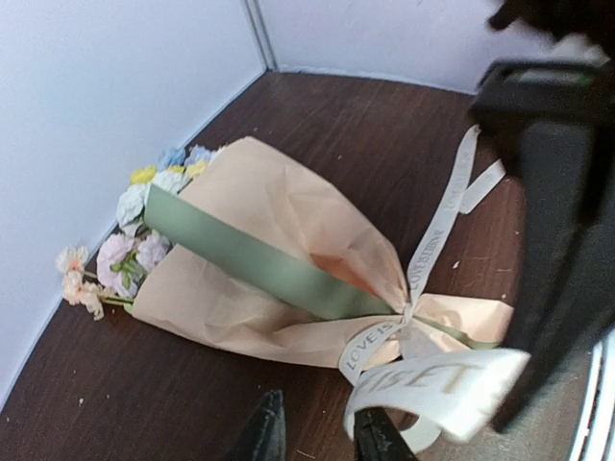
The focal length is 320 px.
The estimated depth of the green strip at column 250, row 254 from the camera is 9.9 in.
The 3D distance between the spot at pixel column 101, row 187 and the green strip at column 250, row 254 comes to 16.0 in.
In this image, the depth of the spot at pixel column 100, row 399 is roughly 12.5 in.
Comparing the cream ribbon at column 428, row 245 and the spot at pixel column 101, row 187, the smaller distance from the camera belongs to the cream ribbon at column 428, row 245.
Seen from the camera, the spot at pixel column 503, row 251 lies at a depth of 13.0 in.
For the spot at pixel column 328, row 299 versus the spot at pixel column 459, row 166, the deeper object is the spot at pixel column 459, row 166.
